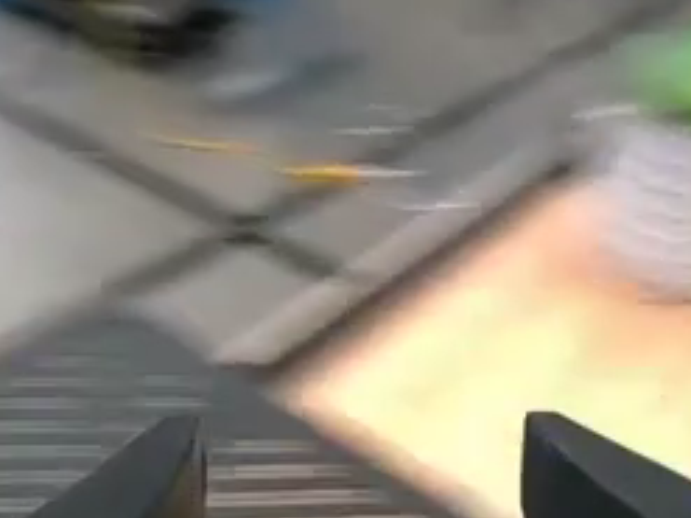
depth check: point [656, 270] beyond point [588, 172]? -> No
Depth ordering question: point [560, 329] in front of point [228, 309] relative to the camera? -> Yes
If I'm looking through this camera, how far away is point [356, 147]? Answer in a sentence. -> The estimated depth of point [356, 147] from the camera is 2782 millimeters.
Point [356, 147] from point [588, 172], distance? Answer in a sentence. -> Point [356, 147] and point [588, 172] sit about 2016 millimeters from each other.
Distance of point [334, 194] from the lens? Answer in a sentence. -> The depth at point [334, 194] is 2524 millimeters.
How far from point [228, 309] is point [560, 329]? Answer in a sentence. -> Point [560, 329] and point [228, 309] sit about 1460 millimeters from each other.
